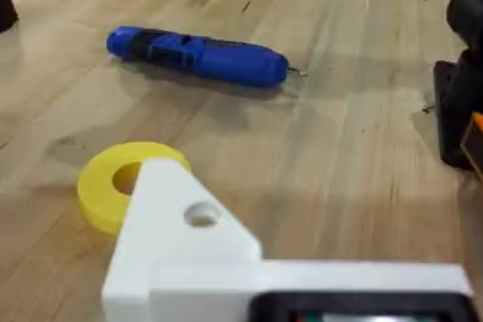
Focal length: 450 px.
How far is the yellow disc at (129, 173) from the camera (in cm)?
36.9
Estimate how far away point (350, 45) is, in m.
0.61
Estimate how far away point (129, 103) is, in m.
0.46
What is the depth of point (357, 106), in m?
0.49
